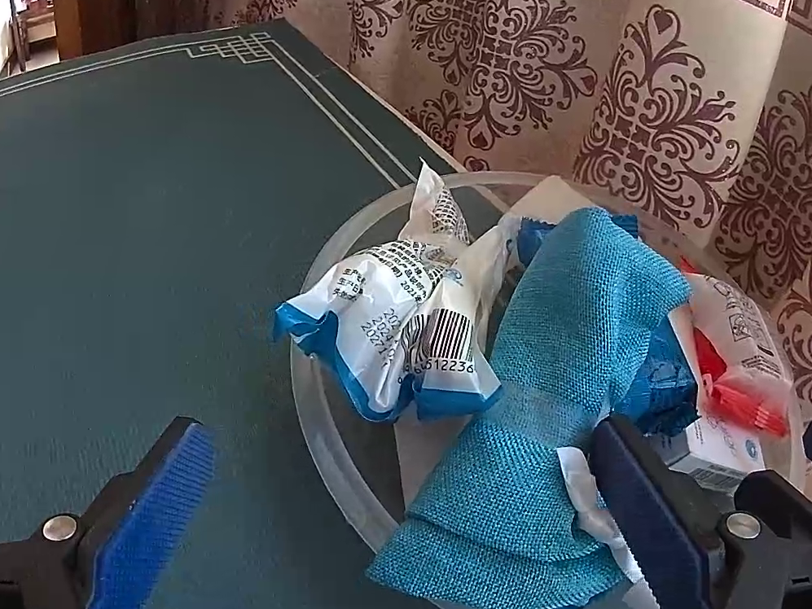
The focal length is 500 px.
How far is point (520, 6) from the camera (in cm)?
28.2
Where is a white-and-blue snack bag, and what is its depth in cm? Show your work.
Position in the image: (398, 316)
Edges: (368, 249), (498, 382)
Span in the image = sqrt((498 - 368)**2 + (382 - 249)**2) = 186 px
Physical span ~ 5.0 cm
Distance = focal length * physical span / span in the image = 500 * 5.0 / 186 = 13.4 cm
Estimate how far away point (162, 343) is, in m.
0.190
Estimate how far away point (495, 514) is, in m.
0.098
